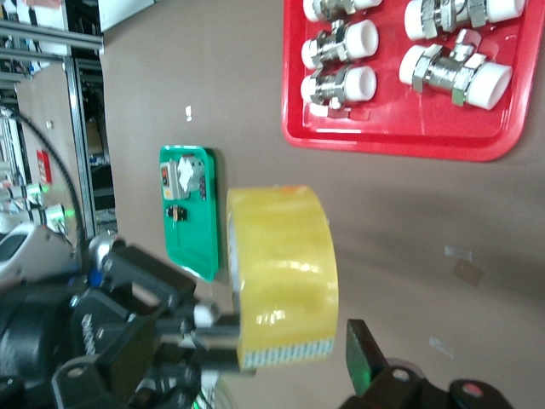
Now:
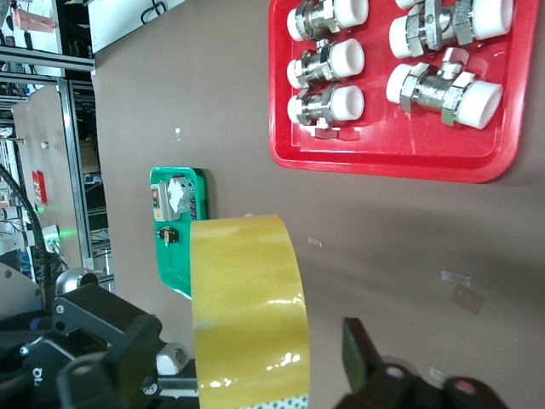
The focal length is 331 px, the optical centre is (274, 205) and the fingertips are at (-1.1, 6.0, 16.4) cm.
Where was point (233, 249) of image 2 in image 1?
[272, 212]
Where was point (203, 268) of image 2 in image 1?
[247, 228]
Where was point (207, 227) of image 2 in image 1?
[246, 193]
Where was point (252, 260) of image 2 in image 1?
[289, 223]
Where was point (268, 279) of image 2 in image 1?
[303, 241]
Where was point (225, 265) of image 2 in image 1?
[265, 226]
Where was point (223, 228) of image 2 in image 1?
[261, 194]
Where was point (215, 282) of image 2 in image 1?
[258, 240]
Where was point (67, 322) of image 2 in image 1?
[115, 275]
